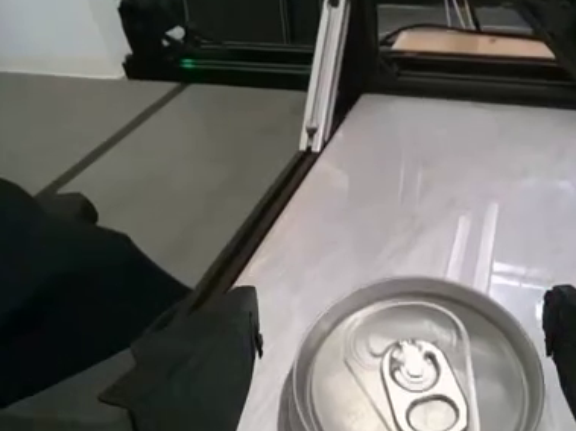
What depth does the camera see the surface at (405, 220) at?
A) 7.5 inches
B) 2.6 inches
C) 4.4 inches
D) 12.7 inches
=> D) 12.7 inches
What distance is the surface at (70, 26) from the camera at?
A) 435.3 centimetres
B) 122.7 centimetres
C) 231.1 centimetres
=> C) 231.1 centimetres
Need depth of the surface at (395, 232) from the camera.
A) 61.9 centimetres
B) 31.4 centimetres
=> B) 31.4 centimetres
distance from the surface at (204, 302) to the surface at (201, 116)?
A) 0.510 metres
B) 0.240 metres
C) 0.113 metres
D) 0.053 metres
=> B) 0.240 metres
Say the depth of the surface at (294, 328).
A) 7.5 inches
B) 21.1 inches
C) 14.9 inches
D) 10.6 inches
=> D) 10.6 inches
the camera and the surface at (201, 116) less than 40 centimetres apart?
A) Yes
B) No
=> B) No
